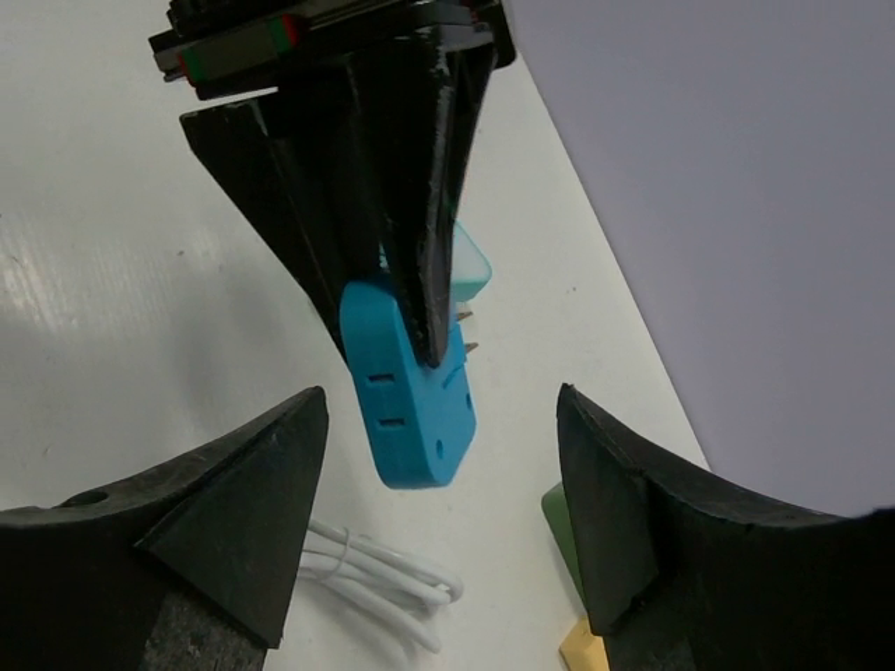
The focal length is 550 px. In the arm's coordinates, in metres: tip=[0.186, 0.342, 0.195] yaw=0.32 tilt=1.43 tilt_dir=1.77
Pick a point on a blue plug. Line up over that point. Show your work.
Blue plug: at (417, 411)
Where the gripper would land: (427, 406)
Offset right in the image ≈ -0.003 m
Offset up in the image ≈ -0.003 m
Image right, in the arm's axes = (cos(yaw), sin(yaw)) = (cos(0.32), sin(0.32)) = (0.949, 0.315)
Image up, in the arm's axes = (-sin(yaw), cos(yaw)) = (-0.315, 0.949)
Move = offset right × image right + offset up × image up = -0.003 × (0.949, 0.315) + (-0.003) × (-0.315, 0.949) = (-0.002, -0.004) m
Goal = tip + move = (0.186, 0.342) + (-0.002, -0.004) = (0.184, 0.338) m
Length of the move = √((-0.002)² + (-0.004)²) = 0.004 m
Lined up already (within 0.02 m)? 0.004 < 0.02, so yes
